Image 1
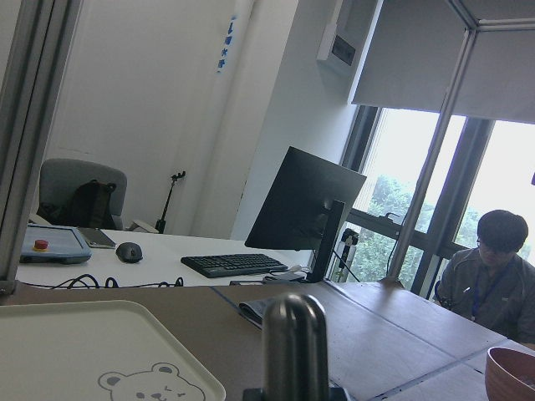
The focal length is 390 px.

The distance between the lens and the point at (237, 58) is 9 feet.
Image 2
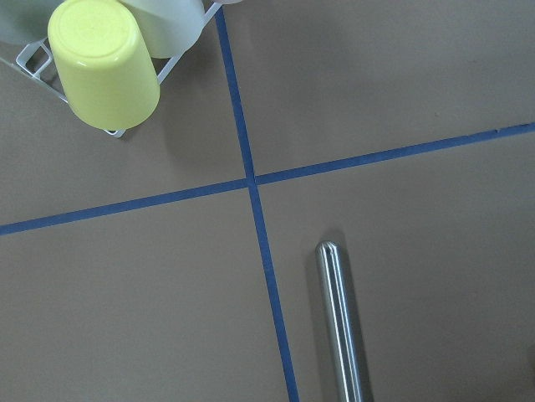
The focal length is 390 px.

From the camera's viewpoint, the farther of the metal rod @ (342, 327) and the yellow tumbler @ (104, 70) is the metal rod.
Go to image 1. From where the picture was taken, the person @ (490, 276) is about 6 feet away.
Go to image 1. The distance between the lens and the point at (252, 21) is 9 feet.
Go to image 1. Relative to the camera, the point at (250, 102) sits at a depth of 8 feet.
